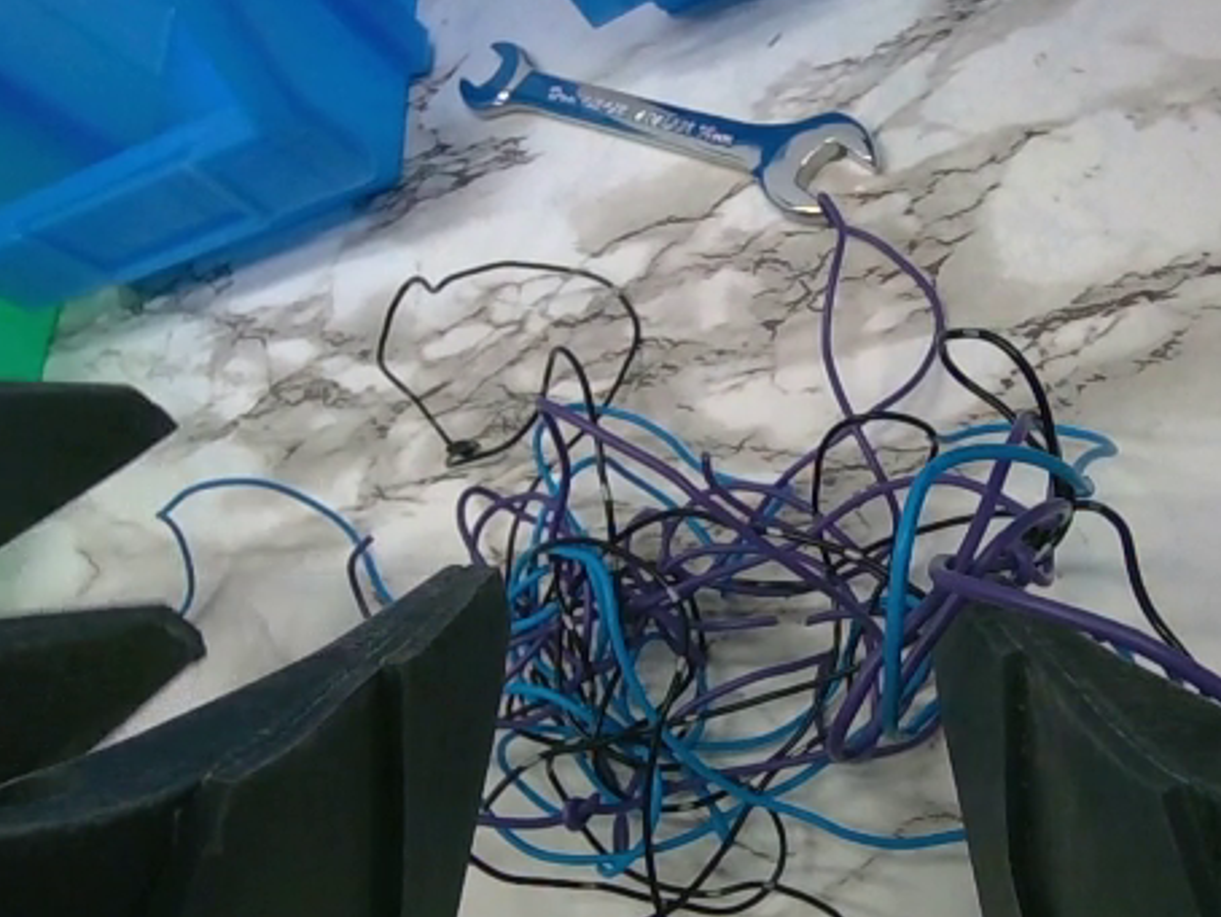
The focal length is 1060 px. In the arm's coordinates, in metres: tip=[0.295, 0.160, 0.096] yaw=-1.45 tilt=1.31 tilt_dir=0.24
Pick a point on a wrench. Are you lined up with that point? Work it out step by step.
Wrench: pixel (786, 157)
Spot straight below the gripper: (869, 677)
Offset right in the image ≈ -0.017 m
Offset up in the image ≈ 0.135 m
Image right, in the arm's axes = (cos(yaw), sin(yaw)) = (cos(-1.45), sin(-1.45)) = (0.121, -0.993)
Image up, in the arm's axes = (-sin(yaw), cos(yaw)) = (0.993, 0.121)
Move = offset right * image right + offset up * image up = -0.017 * (0.121, -0.993) + 0.135 * (0.993, 0.121) = (0.132, 0.033) m
Goal = tip + move = (0.295, 0.160) + (0.132, 0.033) = (0.427, 0.193) m
Length of the move = sqrt(0.132^2 + 0.033^2) = 0.136 m
Lined up (within 0.02 m)? 0.136 >= 0.02, so no
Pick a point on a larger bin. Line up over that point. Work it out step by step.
Larger bin: pixel (157, 36)
Spot straight below the gripper: (869, 677)
Offset right in the image ≈ -0.278 m
Offset up in the image ≈ 0.274 m
Image right, in the arm's axes = (cos(yaw), sin(yaw)) = (cos(-1.45), sin(-1.45)) = (0.121, -0.993)
Image up, in the arm's axes = (-sin(yaw), cos(yaw)) = (0.993, 0.121)
Move = offset right * image right + offset up * image up = -0.278 * (0.121, -0.993) + 0.274 * (0.993, 0.121) = (0.238, 0.309) m
Goal = tip + move = (0.295, 0.160) + (0.238, 0.309) = (0.533, 0.469) m
Length of the move = sqrt(0.238^2 + 0.309^2) = 0.390 m
Lined up before moving (within 0.02 m)? 0.390 >= 0.02, so no
